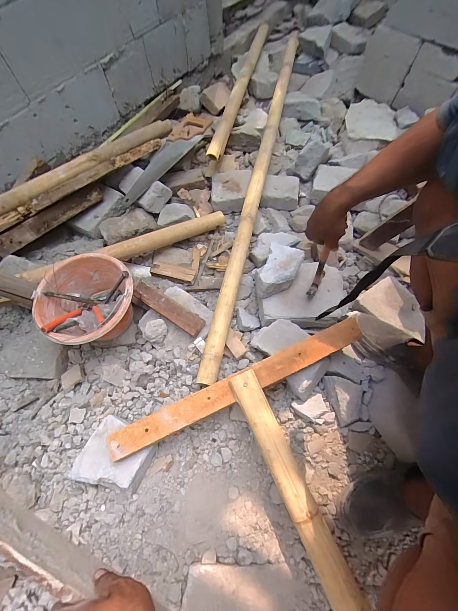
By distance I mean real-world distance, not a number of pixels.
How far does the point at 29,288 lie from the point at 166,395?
478 millimetres

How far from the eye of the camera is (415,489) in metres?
0.573

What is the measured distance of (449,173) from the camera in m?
0.373

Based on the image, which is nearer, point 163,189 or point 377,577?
point 377,577

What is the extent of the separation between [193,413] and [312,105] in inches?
53.15

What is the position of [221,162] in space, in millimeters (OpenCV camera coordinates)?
(-30, -582, 1137)

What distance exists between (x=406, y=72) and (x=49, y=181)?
1431 mm

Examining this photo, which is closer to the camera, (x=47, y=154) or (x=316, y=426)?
(x=316, y=426)

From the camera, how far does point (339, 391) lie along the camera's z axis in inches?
26.35

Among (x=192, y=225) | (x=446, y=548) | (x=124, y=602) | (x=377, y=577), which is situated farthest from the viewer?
(x=192, y=225)

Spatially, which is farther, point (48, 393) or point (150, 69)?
point (150, 69)

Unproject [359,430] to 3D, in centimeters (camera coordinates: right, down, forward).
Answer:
(31.9, 30.5, 68.0)

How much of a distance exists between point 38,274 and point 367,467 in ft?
3.386

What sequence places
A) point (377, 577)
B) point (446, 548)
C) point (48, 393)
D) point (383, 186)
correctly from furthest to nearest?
point (48, 393) > point (377, 577) > point (383, 186) > point (446, 548)

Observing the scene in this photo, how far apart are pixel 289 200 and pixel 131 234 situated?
595mm

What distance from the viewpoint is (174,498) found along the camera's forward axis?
624 millimetres

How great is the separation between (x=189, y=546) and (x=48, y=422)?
0.479m

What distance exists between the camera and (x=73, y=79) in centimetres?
100.5

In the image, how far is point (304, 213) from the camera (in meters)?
1.032

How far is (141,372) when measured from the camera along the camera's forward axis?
2.590 feet

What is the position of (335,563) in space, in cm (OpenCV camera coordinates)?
(18.0, 43.5, 47.1)

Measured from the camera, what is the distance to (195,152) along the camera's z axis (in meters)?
1.198

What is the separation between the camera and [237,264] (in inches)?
32.39
